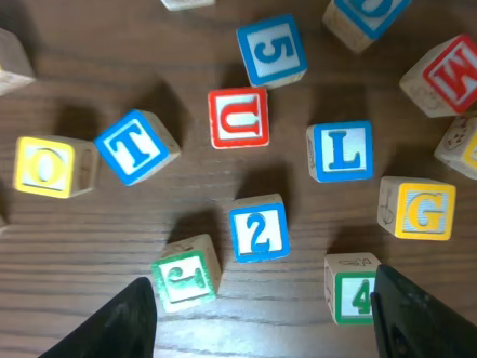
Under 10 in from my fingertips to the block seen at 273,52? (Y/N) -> Y
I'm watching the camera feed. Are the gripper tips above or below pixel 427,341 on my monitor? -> above
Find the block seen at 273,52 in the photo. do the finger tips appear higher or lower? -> lower
